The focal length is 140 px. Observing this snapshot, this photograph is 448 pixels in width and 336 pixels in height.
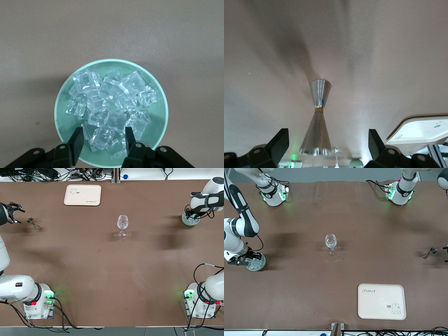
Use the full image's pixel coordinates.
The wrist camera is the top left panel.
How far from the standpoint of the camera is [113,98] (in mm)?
170

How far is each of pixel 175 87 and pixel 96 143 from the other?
14.4 cm

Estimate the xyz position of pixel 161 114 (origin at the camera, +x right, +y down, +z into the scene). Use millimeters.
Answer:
(60, 37, 166)

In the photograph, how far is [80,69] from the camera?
15.0 cm

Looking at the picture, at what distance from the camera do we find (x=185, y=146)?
0.736 ft

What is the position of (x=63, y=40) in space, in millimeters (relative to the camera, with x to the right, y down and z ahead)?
(-72, -65, 198)

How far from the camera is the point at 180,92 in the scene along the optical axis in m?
0.212

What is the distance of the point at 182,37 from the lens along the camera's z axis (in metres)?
0.202

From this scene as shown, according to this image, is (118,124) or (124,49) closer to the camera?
(118,124)

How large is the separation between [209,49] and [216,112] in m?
0.102

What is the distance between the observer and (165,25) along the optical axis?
19.9 cm

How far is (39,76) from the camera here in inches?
8.03

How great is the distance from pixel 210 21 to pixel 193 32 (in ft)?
0.091

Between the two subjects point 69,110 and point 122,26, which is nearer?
point 69,110

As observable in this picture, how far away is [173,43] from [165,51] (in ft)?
0.055

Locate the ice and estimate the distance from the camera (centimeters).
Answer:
[106,112], 17.5 centimeters

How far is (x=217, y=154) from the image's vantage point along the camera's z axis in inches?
8.96

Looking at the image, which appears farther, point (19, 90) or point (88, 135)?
point (19, 90)
